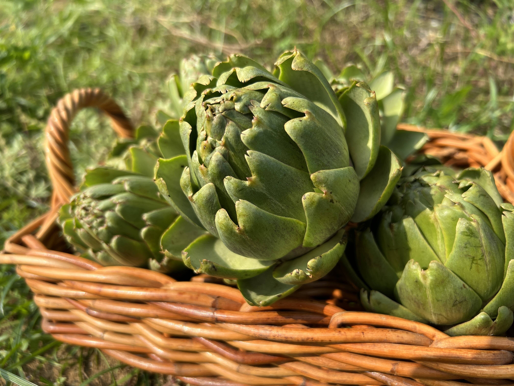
Q: What is the true 3D distance from the basket handle at 62,137 to the artichoke at 274,173? Report lengths in inches.
A: 7.0
Q: What is the true 3D distance from the surface at 249,110 to the surface at 332,143? Report lengths in inches.
A: 1.7
Q: What is the true 3D distance from the surface at 289,80 to the surface at 474,201? Report lengths in inches.
A: 4.3
Q: How far does the artichoke at 274,173 lie from the point of view of this shot? Report lengths in inches.
A: 11.6
Q: Need the closer of the surface at 249,110 and the basket handle at 62,137 to the camera.
A: surface at 249,110
Q: I'd like the distance from the camera to the surface at 332,143. Report lengths in inches.
A: 12.0
Q: Please report the distance between the lens and the surface at 289,80. Report lengths in inches.
A: 13.0
Q: I want to know how far the surface at 474,201 is from the camera. Report lengths in inches.
A: 12.0
